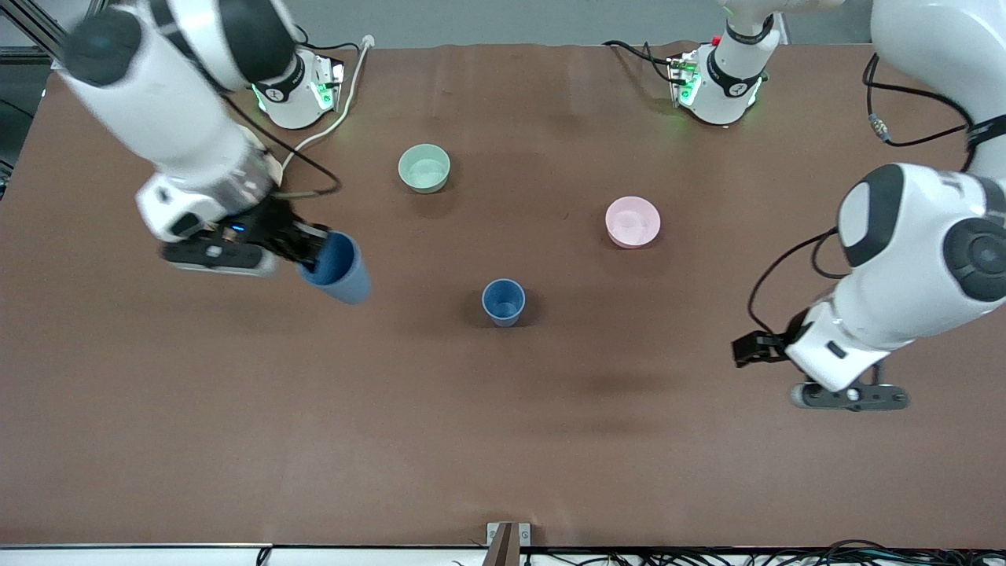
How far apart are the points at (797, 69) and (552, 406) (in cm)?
107.6
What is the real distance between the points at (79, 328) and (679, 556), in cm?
130.6
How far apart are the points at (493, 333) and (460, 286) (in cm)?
13.0
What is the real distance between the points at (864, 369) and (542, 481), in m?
0.625
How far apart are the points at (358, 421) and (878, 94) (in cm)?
147.6
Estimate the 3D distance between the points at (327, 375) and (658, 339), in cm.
69.5
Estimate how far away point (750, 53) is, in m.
1.073
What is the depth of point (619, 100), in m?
1.314
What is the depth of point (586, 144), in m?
1.271
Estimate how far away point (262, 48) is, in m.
0.482
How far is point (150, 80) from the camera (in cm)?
40.2
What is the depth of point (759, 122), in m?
1.278
